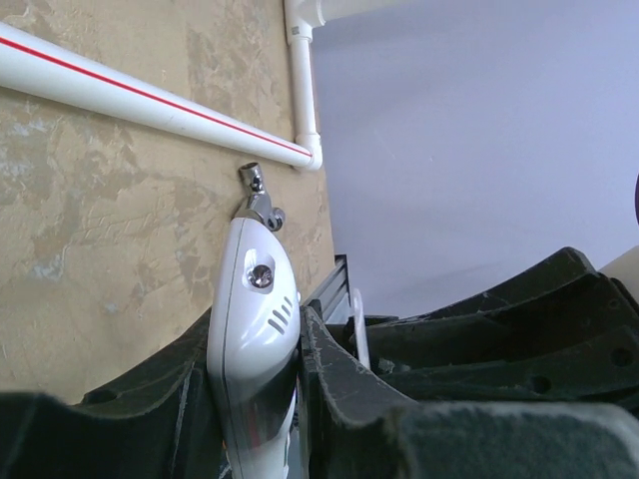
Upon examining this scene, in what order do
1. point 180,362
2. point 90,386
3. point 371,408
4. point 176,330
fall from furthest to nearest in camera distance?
point 176,330 → point 90,386 → point 180,362 → point 371,408

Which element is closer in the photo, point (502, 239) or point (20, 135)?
point (20, 135)

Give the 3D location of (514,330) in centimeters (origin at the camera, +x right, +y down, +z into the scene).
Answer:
(9.9, 4.7, 22.5)

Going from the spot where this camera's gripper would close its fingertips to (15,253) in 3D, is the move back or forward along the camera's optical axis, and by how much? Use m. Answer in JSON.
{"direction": "forward", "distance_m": 0.035}

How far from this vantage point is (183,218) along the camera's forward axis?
0.311 m

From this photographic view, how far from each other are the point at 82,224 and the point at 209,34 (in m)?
0.228

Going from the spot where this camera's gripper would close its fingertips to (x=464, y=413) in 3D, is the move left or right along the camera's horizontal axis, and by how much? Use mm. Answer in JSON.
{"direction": "right", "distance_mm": 30}

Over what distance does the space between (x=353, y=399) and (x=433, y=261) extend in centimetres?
71.8

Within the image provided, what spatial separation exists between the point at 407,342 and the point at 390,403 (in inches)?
6.38

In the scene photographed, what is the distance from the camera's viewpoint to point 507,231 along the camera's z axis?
727 millimetres

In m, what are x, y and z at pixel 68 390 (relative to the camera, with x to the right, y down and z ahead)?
(-0.126, 0.076, 0.204)

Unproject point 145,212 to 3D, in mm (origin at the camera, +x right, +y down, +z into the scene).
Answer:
(-114, -18, 271)

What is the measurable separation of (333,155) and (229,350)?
0.699 meters

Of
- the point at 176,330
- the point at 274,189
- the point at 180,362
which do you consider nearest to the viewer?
the point at 180,362

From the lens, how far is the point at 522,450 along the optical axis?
32 mm

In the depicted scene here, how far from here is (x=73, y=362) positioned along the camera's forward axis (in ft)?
0.685

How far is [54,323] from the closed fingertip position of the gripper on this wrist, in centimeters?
12.3

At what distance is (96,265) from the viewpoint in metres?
0.228

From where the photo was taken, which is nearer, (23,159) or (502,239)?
(23,159)

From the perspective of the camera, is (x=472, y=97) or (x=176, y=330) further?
(x=472, y=97)

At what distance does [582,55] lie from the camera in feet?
2.157

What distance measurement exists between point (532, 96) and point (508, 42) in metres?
0.090

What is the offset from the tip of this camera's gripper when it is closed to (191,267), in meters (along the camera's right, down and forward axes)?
(-0.078, -0.004, 0.172)

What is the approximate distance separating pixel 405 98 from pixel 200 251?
0.522 metres

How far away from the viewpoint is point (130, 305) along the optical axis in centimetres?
25.2

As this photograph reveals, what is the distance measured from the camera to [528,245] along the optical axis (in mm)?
724

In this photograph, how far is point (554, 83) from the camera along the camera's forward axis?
67.2 centimetres
